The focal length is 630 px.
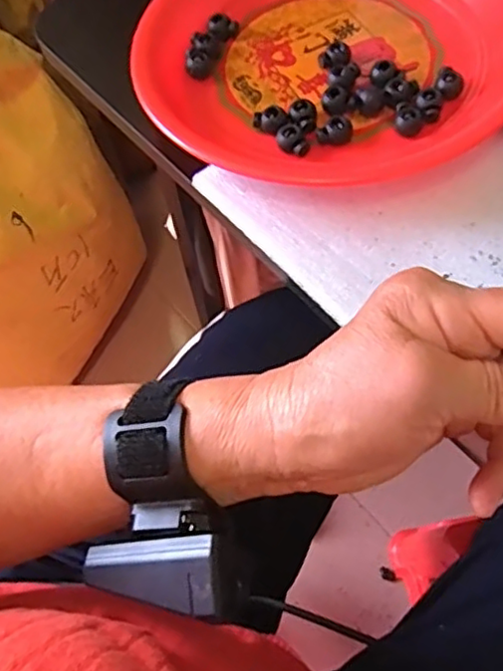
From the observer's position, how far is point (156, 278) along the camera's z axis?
1.189 metres

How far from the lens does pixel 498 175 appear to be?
0.338 metres

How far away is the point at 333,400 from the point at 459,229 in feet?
0.485

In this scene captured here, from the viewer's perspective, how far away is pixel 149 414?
259 mm

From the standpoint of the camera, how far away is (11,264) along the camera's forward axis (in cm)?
85.5

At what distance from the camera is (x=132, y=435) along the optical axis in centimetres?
25.8

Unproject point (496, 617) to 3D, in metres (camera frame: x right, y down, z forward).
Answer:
(0.159, 0.183, 0.414)

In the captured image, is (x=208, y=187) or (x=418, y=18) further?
(x=418, y=18)

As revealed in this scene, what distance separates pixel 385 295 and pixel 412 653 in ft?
1.002

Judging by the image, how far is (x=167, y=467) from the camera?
25.3 centimetres

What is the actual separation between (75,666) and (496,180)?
298mm

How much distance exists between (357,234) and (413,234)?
0.096 feet

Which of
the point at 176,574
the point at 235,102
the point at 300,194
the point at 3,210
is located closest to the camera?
the point at 176,574

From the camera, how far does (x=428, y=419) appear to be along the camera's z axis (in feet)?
0.722

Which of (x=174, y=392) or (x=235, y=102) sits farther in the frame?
(x=235, y=102)

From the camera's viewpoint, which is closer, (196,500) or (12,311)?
(196,500)

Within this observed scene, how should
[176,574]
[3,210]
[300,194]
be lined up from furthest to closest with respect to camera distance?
1. [3,210]
2. [300,194]
3. [176,574]

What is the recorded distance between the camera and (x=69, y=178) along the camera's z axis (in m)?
0.856

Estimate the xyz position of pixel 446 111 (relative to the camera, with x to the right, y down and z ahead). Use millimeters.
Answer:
(109, -125, 349)

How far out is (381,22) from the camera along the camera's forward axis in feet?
1.281

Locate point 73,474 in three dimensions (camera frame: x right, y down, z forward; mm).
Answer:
(-75, 58, 268)

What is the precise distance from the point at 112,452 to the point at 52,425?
0.114 feet

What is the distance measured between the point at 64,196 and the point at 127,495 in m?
0.682
